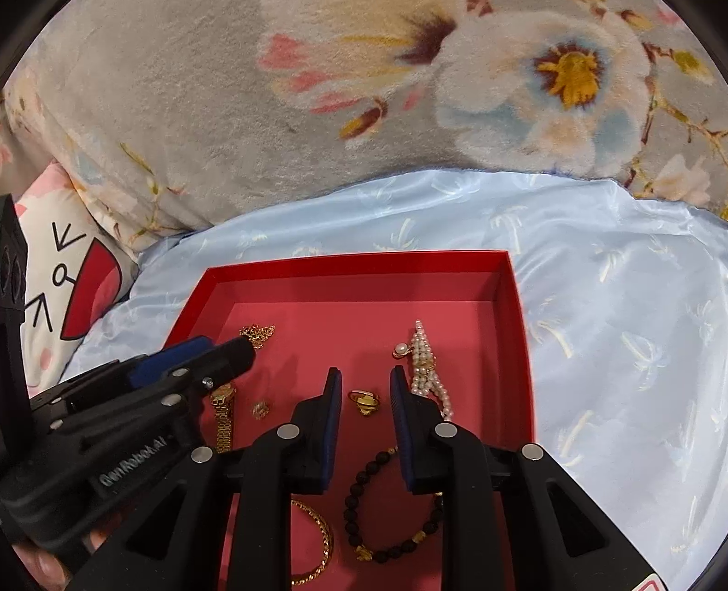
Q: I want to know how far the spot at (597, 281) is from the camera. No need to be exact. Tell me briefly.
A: Maybe 160 millimetres.
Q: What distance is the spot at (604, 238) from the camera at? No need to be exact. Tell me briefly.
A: Estimated at 180 millimetres.
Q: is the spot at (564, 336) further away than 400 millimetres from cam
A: Nope.
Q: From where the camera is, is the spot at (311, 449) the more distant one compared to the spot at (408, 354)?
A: Nope.
